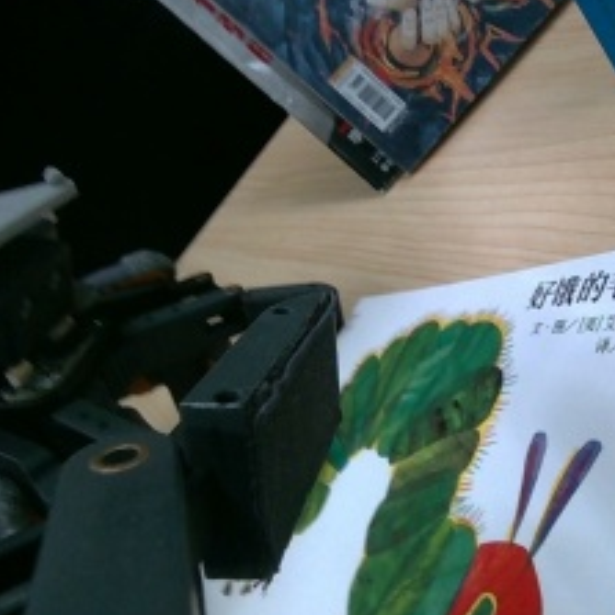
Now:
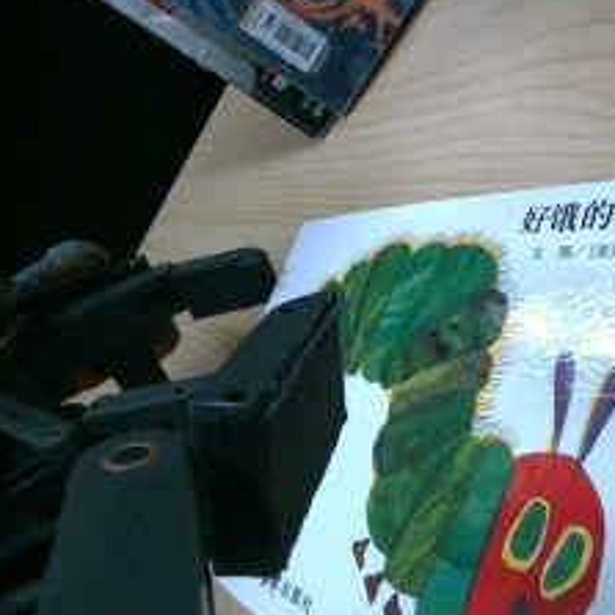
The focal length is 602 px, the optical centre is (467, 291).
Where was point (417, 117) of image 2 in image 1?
[487, 185]
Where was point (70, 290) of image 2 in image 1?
[142, 301]
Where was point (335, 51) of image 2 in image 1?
[411, 115]
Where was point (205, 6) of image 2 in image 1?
[301, 61]
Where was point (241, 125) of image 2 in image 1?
[302, 166]
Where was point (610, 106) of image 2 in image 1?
out of view
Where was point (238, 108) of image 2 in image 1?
[292, 151]
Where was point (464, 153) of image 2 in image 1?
[535, 224]
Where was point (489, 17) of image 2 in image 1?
[563, 108]
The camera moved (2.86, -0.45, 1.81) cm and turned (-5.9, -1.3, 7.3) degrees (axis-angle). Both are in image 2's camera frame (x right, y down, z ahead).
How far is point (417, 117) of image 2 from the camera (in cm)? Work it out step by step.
Match in image 1: (487, 185)
Lens distortion: small
With the camera's turn undone = (487, 185) rotated by (5.9, 1.3, -7.3) degrees = (483, 117)
Disparity in x = 483 - 417 = 66 px
Pixels from centre = 483 - 467 = 16 px
Depth = (focal length * move right - pixels from centre * move ahead) / disparity = (602 * 2.86 - 16 * 1.81) / 66 = (1721.72 - 28.96) / 66 = 1692.76 / 66 = 25.6 cm
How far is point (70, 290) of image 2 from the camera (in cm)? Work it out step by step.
Match in image 1: (142, 301)
Lens distortion: small
With the camera's turn undone = (142, 301) rotated by (5.9, 1.3, -7.3) degrees = (159, 279)
Disparity in x = 159 - 70 = 89 px
Pixels from centre = 159 - 467 = -308 px
Depth = (focal length * move right - pixels from centre * move ahead) / disparity = (602 * 2.86 - (-308) * 1.81) / 89 = (1721.72 - (-557.48)) / 89 = 2279.2 / 89 = 25.6 cm
